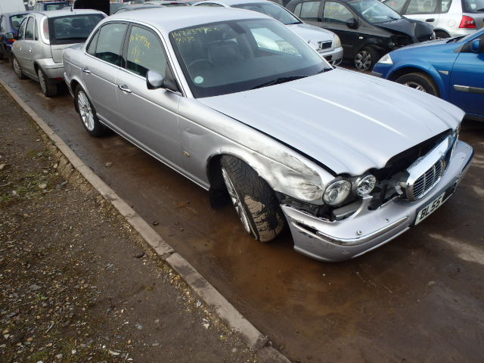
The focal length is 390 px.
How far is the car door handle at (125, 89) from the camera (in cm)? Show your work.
Endpoints: (117, 86), (131, 91)
Real size ≈ 13.3 cm
Apparent size = √((131 - 117)² + (91 - 86)²) = 15 px
Depth = focal length · real size / apparent size = 390 · 13.3 / 15 = 345.8 cm
